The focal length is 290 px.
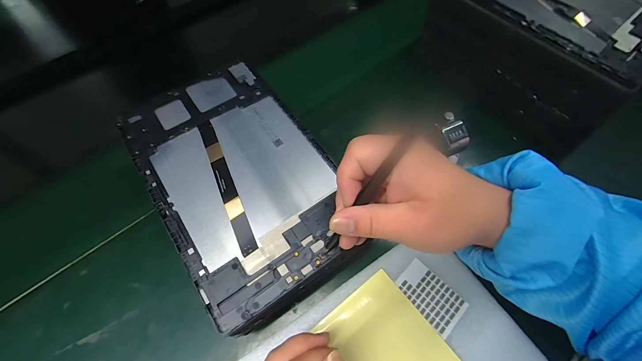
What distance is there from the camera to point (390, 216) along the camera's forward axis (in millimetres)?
188

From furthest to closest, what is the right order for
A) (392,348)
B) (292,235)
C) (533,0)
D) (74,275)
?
(533,0) > (74,275) > (392,348) > (292,235)

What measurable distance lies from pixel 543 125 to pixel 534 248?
24.9 centimetres

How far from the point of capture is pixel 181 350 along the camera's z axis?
267 millimetres

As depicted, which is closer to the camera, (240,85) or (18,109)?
(240,85)

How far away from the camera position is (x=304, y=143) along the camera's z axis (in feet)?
0.92

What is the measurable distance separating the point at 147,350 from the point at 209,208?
148 millimetres

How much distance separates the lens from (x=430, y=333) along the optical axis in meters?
0.27

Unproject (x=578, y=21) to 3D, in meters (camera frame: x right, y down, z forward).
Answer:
(0.275, -0.169, 0.310)

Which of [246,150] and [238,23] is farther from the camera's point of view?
[238,23]

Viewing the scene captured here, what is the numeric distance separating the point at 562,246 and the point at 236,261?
0.730 feet

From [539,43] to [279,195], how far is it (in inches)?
12.57

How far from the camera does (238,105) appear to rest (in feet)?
0.99

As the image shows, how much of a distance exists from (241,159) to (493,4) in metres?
0.33

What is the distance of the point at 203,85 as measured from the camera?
1.016 feet

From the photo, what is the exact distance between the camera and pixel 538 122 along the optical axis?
359 millimetres

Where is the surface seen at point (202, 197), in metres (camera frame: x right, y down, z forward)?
(-0.103, 0.014, 0.253)

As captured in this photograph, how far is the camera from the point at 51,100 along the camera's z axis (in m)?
0.72

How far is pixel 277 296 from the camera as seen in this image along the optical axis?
0.708 ft

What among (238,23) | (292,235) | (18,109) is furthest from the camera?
(18,109)

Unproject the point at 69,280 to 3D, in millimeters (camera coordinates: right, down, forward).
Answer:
(-256, 101, 296)

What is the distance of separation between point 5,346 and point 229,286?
0.787 feet
